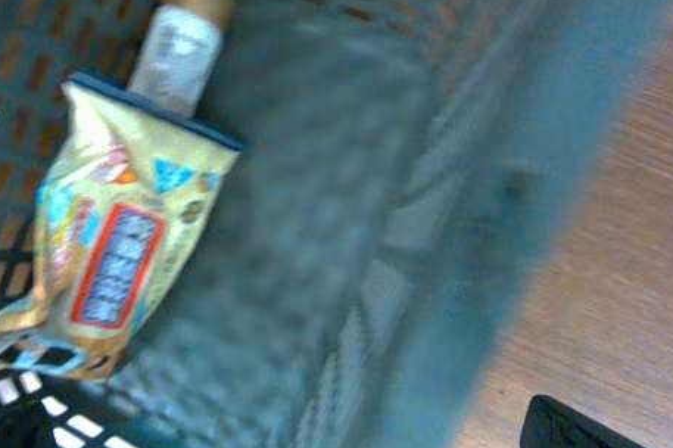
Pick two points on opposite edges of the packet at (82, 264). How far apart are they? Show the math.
Physical size ≈ 18.1 cm
Opposite edges: (33, 369), (157, 108)
Apparent size = sqrt((157 - 33)^2 + (369 - 108)^2) = 289 px
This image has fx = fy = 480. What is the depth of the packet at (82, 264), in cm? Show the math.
Distance from the camera = focal length * physical size / apparent size = 480 * 18.1 / 289 = 30.1 cm
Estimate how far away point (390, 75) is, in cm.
33.9
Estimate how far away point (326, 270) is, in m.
0.350
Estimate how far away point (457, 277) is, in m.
0.370
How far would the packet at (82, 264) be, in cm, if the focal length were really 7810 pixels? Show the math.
Distance from the camera = focal length * physical size / apparent size = 7810 * 18.1 / 289 = 489.1 cm
